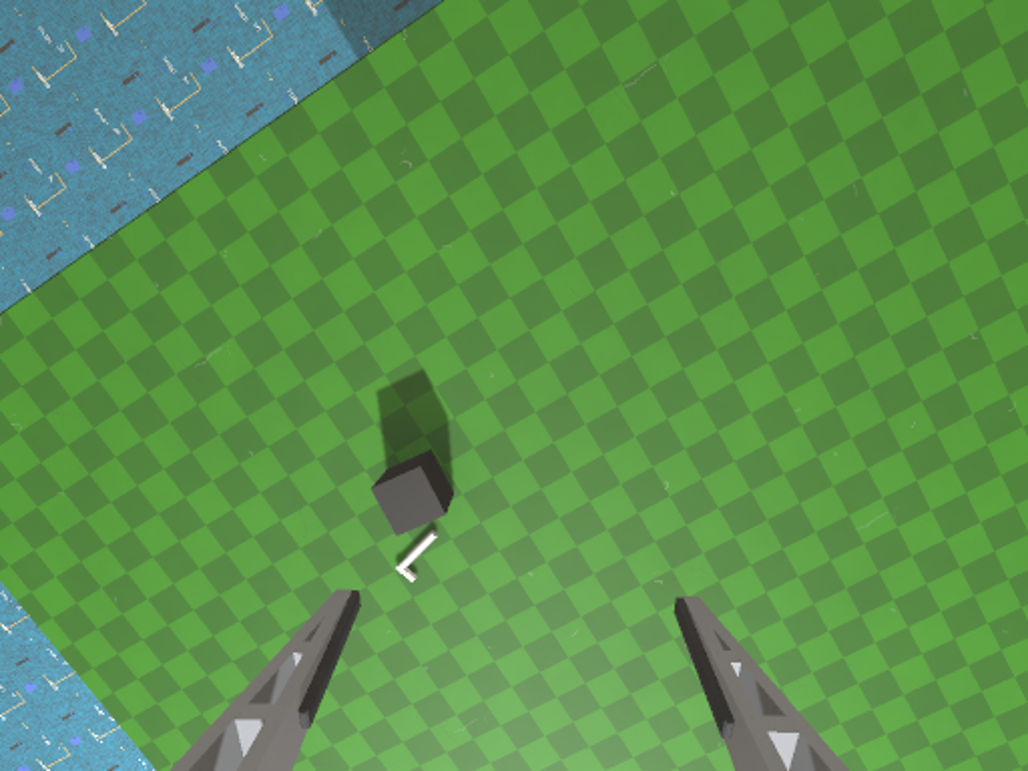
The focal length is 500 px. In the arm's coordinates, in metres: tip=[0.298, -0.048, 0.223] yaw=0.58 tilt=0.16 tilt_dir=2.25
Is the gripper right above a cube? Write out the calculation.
Cube: at (414, 492)
Going straight down, the gripper lands at: (523, 445)
Offset right in the image ≈ -0.058 m
Offset up in the image ≈ -0.018 m
Image right, in the arm's axes = (cos(yaw), sin(yaw)) = (cos(0.58), sin(0.58)) = (0.836, 0.548)
Image up, in the arm's axes = (-sin(yaw), cos(yaw)) = (-0.548, 0.836)
Move = offset right * image right + offset up * image up = -0.058 * (0.836, 0.548) + (-0.018) * (-0.548, 0.836) = (-0.039, -0.047) m
New position = tip + move = (0.298, -0.048) + (-0.039, -0.047) = (0.259, -0.095) m
Distance to move = sqrt((-0.039)^2 + (-0.047)^2) = 0.061 m
Lined up (within 0.02 m)? 0.061 >= 0.02, so no
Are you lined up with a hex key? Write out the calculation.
Hex key: at (414, 555)
Going straight down, the gripper lands at: (523, 445)
Offset right in the image ≈ -0.065 m
Offset up in the image ≈ -0.070 m
Image right, in the arm's axes = (cos(yaw), sin(yaw)) = (cos(0.58), sin(0.58)) = (0.836, 0.548)
Image up, in the arm's axes = (-sin(yaw), cos(yaw)) = (-0.548, 0.836)
Move = offset right * image right + offset up * image up = -0.065 * (0.836, 0.548) + (-0.070) * (-0.548, 0.836) = (-0.016, -0.094) m
New position = tip + move = (0.298, -0.048) + (-0.016, -0.094) = (0.282, -0.142) m
Distance to move = sqrt((-0.016)^2 + (-0.094)^2) = 0.095 m
Lined up (within 0.02 m)? 0.095 >= 0.02, so no
